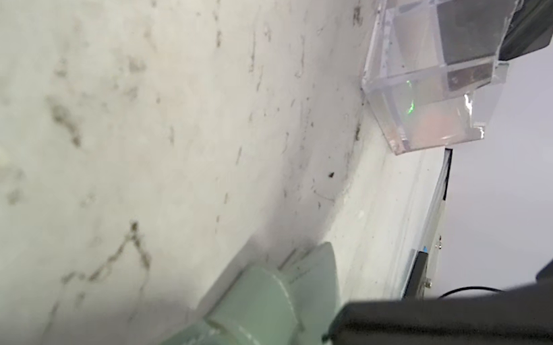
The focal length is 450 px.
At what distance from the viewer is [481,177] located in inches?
29.29

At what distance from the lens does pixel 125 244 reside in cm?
7.2

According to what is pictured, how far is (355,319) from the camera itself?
12.3cm

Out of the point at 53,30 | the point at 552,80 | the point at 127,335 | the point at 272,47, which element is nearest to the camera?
the point at 53,30

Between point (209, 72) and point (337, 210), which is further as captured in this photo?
point (337, 210)

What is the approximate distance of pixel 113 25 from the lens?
0.06 metres

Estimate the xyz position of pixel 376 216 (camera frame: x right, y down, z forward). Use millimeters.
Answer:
(57, 23, 282)

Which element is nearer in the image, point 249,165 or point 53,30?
point 53,30

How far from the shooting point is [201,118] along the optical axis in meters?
0.08

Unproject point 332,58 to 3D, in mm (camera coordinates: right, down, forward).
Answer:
(18, -36, 152)

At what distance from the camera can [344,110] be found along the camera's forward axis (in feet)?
0.58

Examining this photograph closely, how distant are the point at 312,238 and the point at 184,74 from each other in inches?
4.16

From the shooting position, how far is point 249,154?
107mm

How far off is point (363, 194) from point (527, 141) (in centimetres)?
56.4

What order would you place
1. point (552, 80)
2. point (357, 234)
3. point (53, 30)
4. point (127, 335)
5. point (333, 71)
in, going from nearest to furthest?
point (53, 30) < point (127, 335) < point (333, 71) < point (357, 234) < point (552, 80)

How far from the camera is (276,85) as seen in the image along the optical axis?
0.369 feet

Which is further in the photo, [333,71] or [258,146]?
[333,71]

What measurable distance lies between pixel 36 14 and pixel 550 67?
73.4 cm

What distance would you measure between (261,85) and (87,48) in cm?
5.4

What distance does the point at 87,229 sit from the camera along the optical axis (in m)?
0.06

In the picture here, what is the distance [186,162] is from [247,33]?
0.097ft

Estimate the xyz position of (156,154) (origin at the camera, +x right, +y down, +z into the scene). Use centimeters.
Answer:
(-2.0, -0.3, 7.4)
